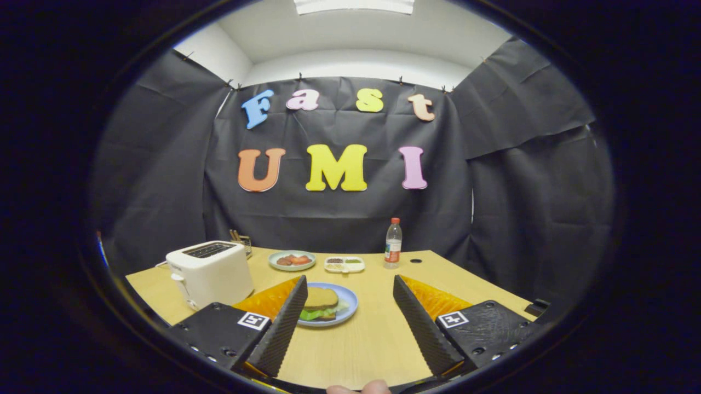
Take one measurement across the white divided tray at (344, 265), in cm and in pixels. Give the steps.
Physical size ≈ 16.5 cm
Edge pixels: (323, 264), (365, 264)
Size in pixels = 365 - 323 = 42 px
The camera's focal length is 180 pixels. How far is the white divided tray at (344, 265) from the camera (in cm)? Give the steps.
Distance from the camera = focal length · physical size / size in pixels = 180 · 16.5 / 42 = 70.7 cm
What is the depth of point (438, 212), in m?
1.059
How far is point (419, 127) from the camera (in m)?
1.069
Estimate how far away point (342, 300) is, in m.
0.373
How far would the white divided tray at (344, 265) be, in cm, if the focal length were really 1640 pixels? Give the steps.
Distance from the camera = focal length · physical size / size in pixels = 1640 · 16.5 / 42 = 644.3 cm
